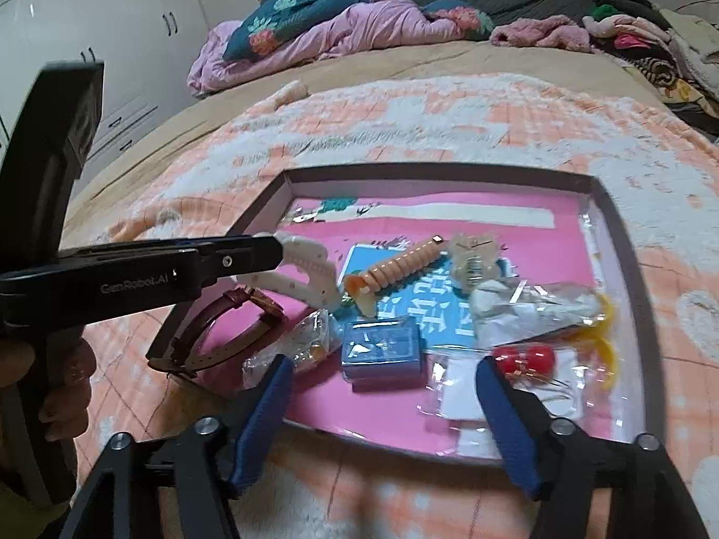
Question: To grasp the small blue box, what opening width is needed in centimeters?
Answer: 4.3 cm.

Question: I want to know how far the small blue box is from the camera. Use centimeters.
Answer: 16.6 cm.

